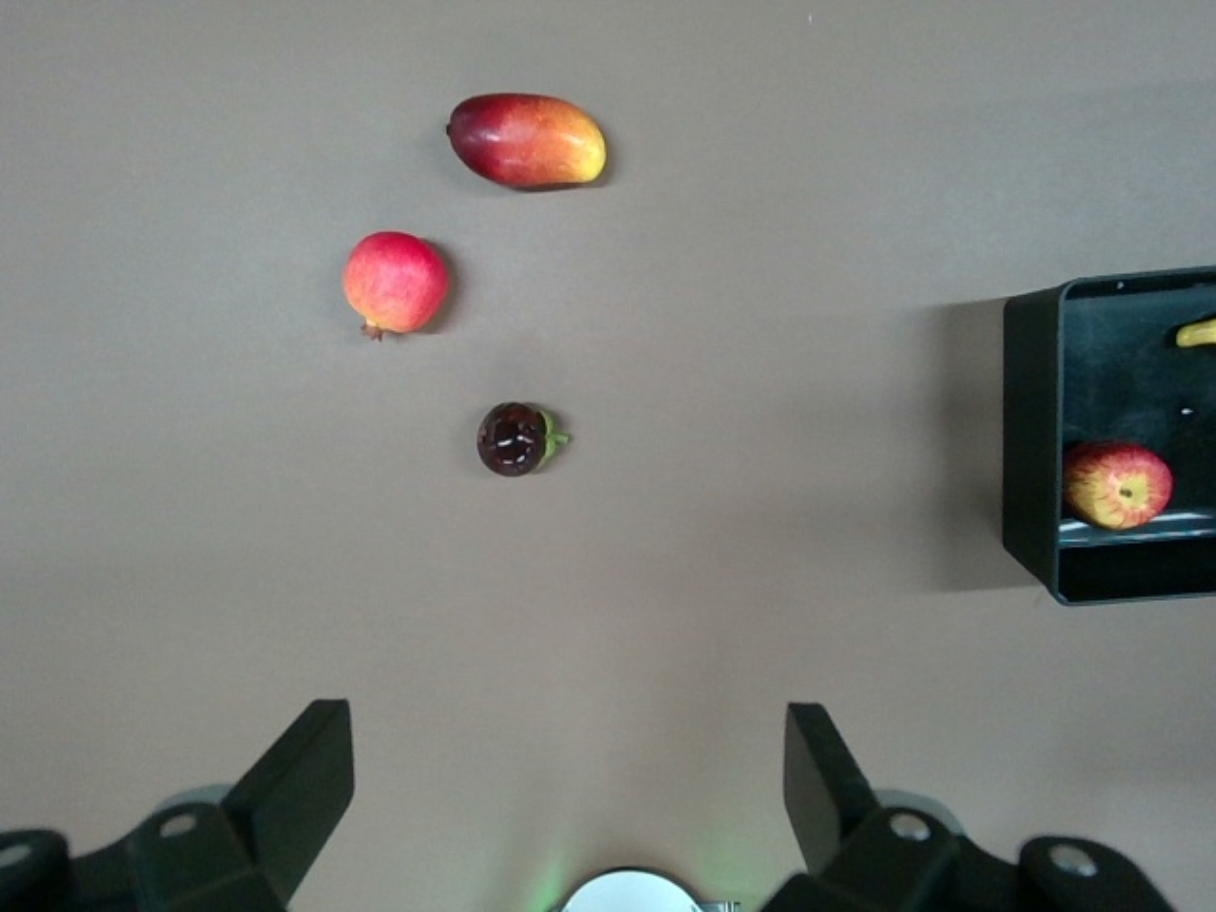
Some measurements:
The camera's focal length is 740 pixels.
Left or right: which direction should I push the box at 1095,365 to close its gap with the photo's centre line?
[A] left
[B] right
A
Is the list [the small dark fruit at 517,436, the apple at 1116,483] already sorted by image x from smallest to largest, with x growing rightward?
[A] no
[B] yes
B
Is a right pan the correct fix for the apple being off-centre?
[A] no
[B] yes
B
